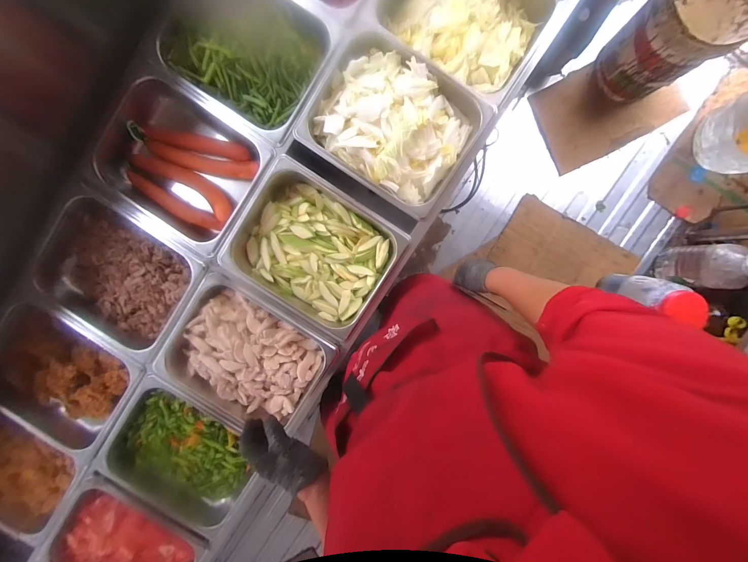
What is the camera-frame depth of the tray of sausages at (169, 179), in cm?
69.2
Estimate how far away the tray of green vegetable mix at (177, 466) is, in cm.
73.3
